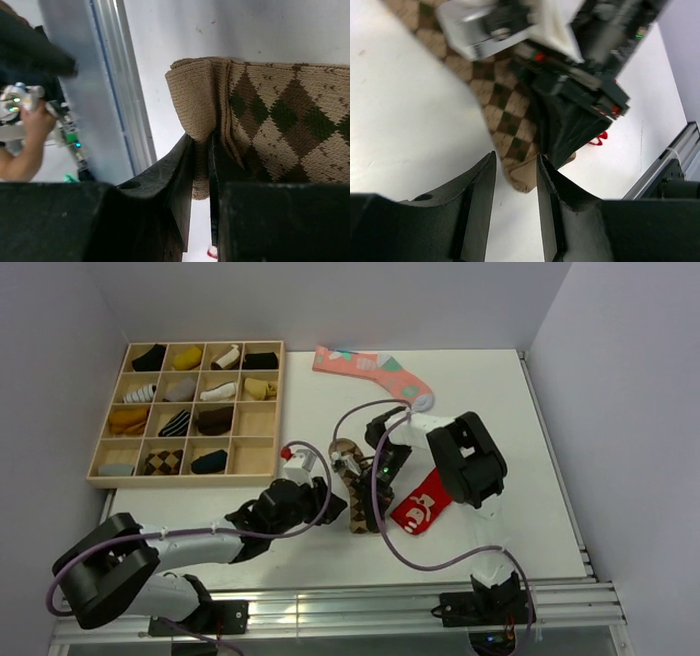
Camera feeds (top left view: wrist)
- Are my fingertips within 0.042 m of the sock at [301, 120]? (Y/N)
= N
